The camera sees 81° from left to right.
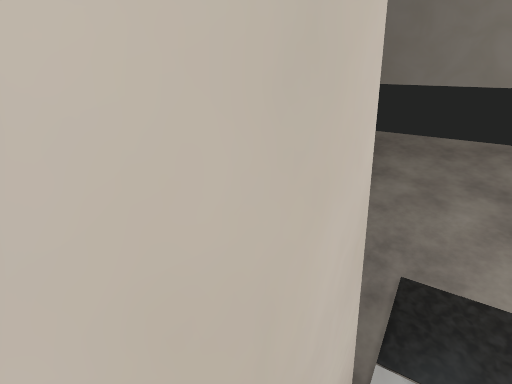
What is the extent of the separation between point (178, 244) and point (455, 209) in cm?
227.1

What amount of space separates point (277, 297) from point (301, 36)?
0.12m

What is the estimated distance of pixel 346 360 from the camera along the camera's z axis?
440mm

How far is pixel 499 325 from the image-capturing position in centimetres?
133.8

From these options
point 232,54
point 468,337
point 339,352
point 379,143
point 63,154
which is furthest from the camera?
point 379,143

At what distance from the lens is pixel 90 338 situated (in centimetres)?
6.3

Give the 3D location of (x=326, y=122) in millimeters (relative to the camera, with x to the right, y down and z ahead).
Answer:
(36, -36, 155)

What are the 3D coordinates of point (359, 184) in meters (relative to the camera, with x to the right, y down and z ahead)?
(0.088, -0.006, 0.255)

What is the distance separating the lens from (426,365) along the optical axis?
1.26 metres

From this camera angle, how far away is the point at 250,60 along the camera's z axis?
0.293 ft

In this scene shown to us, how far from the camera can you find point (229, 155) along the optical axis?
0.09m

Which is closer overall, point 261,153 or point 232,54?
point 232,54

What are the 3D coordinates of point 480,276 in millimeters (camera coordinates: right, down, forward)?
(1159, 436, 1544)

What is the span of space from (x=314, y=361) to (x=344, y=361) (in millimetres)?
207

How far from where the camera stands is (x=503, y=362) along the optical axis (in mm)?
1225

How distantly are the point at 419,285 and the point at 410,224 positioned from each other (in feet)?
1.52

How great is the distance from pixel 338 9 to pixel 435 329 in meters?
1.62

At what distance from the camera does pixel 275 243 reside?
13.3 cm

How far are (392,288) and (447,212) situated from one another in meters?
0.73

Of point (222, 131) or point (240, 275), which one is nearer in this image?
point (222, 131)

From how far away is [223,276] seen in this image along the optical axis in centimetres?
10.3

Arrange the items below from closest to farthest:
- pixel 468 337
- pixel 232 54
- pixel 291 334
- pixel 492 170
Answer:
pixel 232 54 → pixel 291 334 → pixel 468 337 → pixel 492 170

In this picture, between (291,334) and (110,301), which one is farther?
(291,334)
